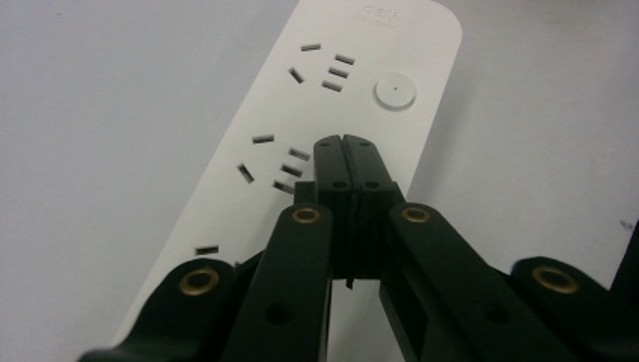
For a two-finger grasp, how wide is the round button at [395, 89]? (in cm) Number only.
1.5
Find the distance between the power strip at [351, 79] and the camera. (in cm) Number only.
12.4
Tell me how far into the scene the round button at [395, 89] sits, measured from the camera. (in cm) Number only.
12.0
